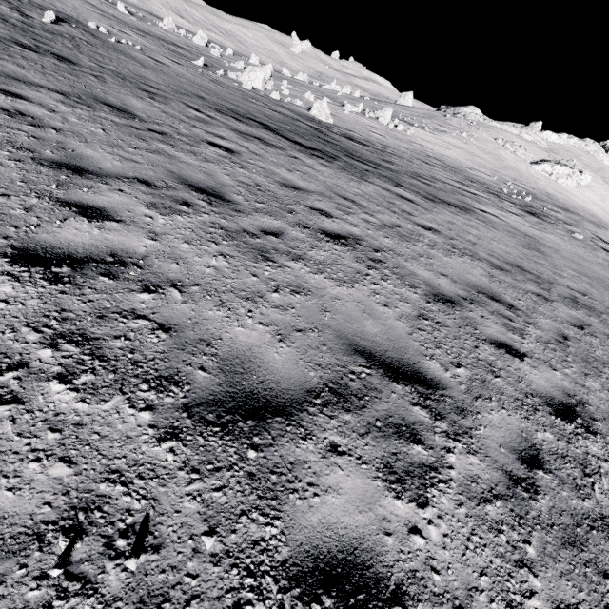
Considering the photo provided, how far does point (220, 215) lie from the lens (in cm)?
454

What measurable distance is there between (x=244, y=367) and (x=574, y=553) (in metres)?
2.87

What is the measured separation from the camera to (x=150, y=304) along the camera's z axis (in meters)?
2.69

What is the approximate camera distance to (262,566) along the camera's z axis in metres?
1.58

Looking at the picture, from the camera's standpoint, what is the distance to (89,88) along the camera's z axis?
7227 millimetres

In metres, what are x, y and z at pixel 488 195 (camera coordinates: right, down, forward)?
(13.07, -7.73, 21.61)

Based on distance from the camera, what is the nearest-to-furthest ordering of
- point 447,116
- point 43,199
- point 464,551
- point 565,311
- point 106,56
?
point 464,551 < point 43,199 < point 565,311 < point 106,56 < point 447,116

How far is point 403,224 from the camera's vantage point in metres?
8.02

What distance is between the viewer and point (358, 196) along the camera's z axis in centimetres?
855

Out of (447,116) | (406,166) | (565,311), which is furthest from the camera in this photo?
(447,116)

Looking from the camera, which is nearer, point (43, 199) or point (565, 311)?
point (43, 199)

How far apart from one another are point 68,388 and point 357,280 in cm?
356

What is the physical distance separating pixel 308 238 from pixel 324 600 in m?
4.37

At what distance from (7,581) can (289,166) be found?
874 cm

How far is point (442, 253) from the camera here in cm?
721

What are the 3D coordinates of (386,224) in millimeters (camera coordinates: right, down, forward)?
(2007, -1961, 7426)

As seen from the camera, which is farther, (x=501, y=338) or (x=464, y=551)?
(x=501, y=338)

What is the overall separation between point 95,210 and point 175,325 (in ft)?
6.59

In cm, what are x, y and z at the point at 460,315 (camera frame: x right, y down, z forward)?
(248, 17, 485)

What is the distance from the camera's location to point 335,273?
4422mm

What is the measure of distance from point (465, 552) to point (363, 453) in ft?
2.79

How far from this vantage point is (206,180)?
17.8 feet

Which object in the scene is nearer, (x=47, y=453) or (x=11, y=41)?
(x=47, y=453)
